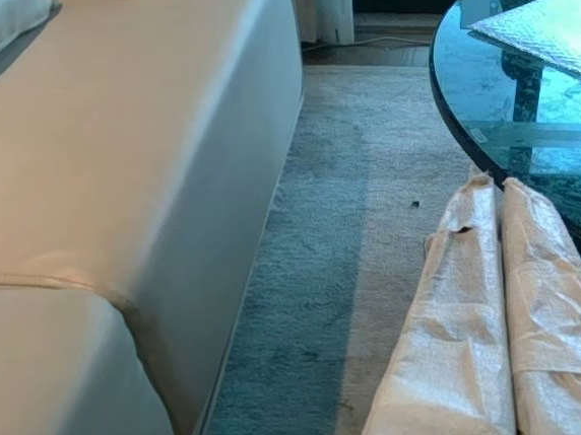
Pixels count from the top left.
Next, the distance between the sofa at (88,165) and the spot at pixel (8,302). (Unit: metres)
~0.17 metres
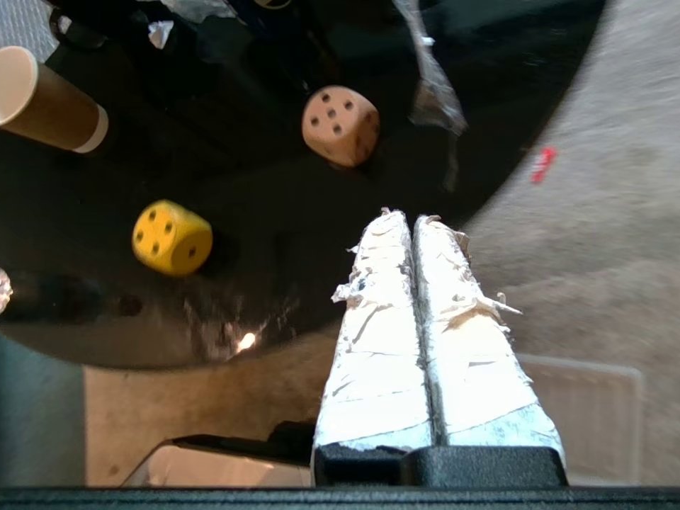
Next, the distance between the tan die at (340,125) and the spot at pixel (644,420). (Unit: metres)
~0.64 metres
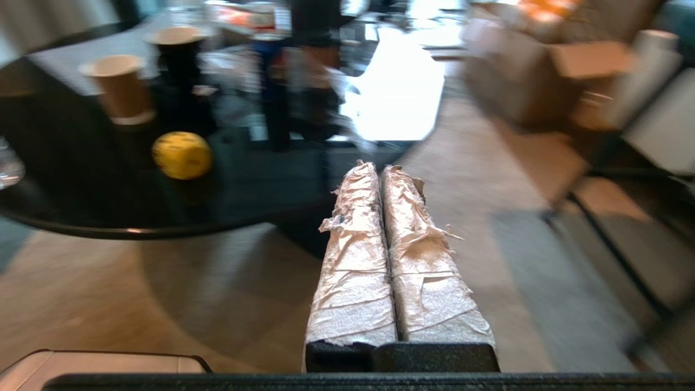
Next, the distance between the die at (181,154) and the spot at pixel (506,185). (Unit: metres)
~1.02 metres
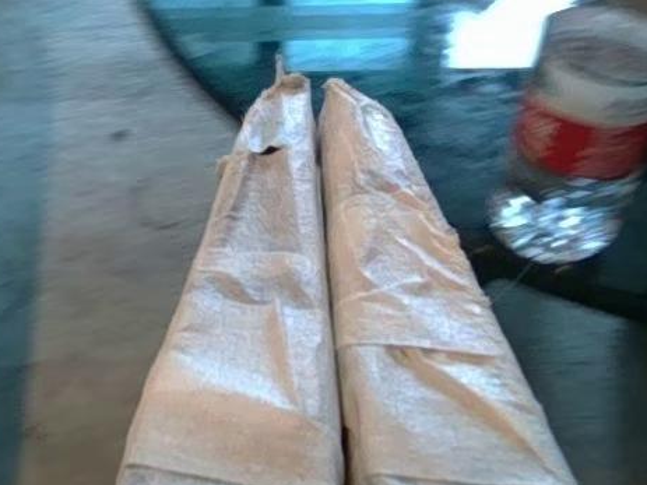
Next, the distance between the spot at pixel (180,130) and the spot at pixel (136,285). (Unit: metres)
~0.29 metres
